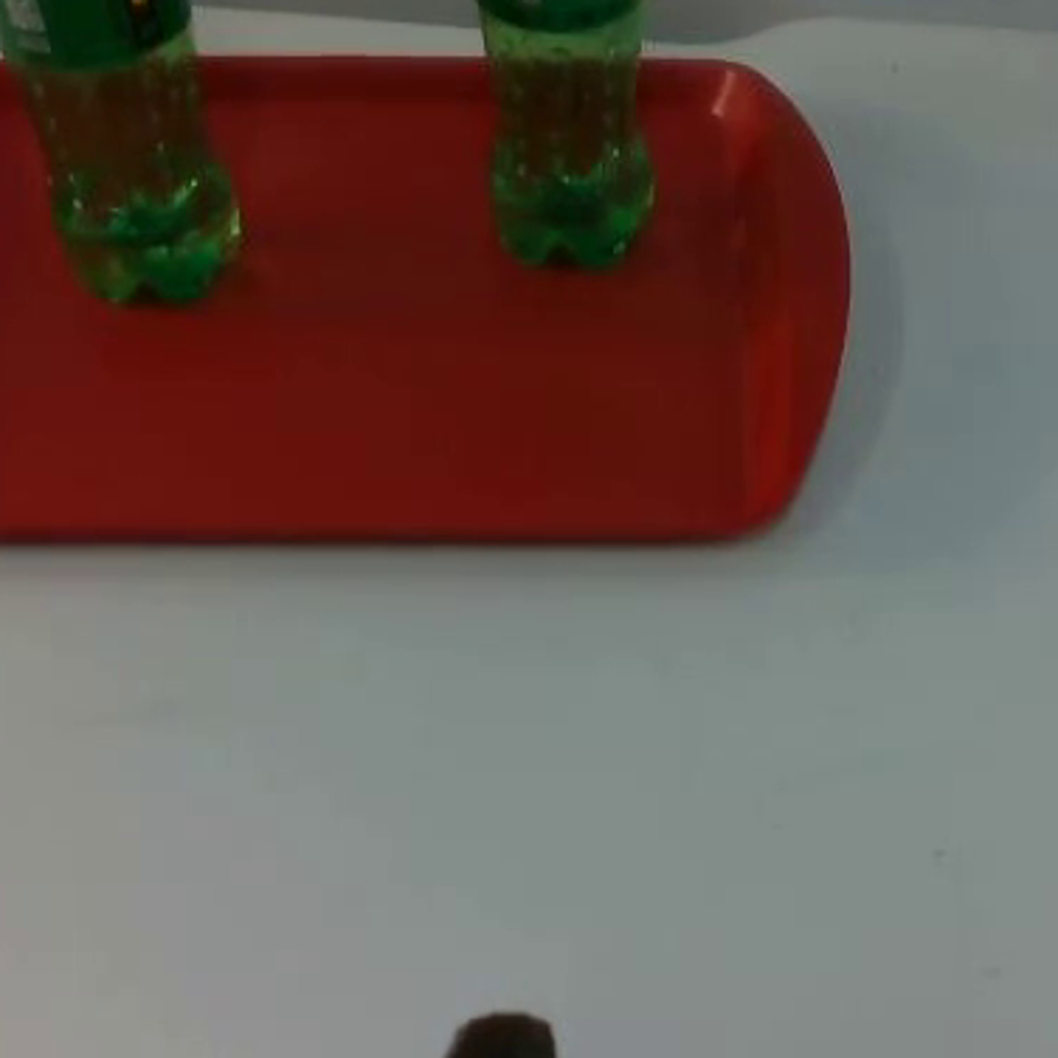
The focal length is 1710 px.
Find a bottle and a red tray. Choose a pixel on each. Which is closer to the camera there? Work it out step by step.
Bottle: pixel (88, 9), depth ≈ 51.9 cm
Red tray: pixel (375, 381), depth ≈ 58.2 cm
Comparison: 51.9 < 58.2
Closer: bottle
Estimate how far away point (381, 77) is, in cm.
69.2
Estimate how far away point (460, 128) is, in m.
0.68
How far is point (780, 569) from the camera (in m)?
0.53
